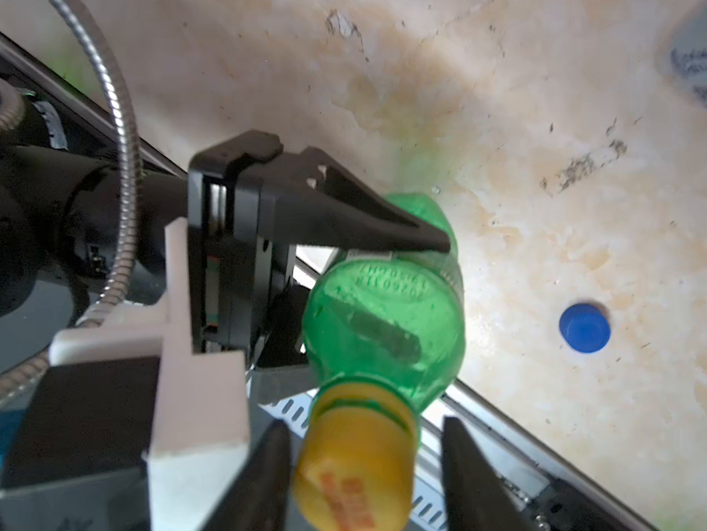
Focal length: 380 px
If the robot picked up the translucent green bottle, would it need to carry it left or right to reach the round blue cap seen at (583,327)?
right

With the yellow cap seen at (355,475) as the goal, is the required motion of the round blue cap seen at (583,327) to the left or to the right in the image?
left

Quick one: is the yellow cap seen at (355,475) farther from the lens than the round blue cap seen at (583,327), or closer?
closer

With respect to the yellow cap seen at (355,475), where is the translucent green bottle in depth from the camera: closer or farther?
farther

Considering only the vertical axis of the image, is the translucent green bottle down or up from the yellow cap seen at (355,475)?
up

